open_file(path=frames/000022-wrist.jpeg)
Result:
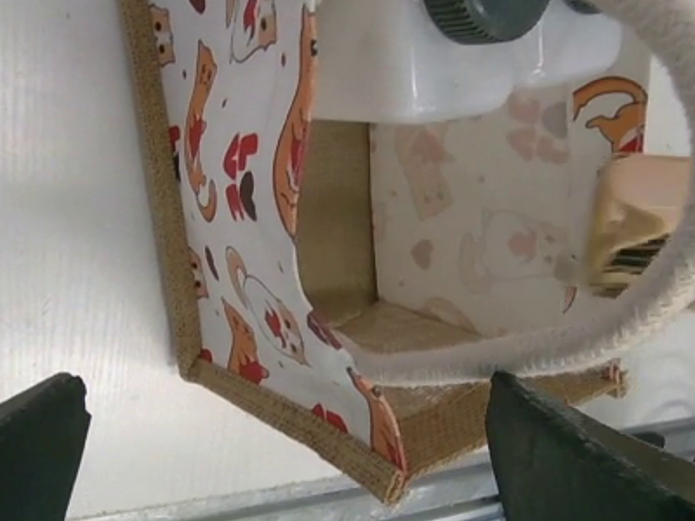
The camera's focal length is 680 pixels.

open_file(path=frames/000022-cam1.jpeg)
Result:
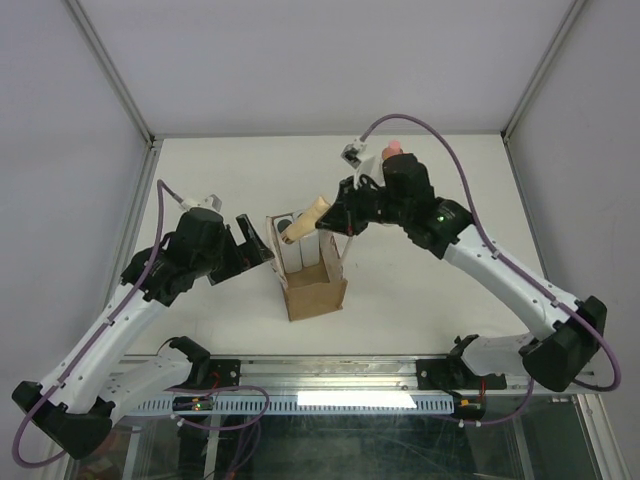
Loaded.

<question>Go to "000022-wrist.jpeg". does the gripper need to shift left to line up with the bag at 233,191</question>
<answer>Yep.</answer>
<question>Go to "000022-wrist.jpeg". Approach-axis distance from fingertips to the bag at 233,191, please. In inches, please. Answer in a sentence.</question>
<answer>The fingertips would draw even with the bag at 233,191 after a forward move of 3.7 inches.</answer>
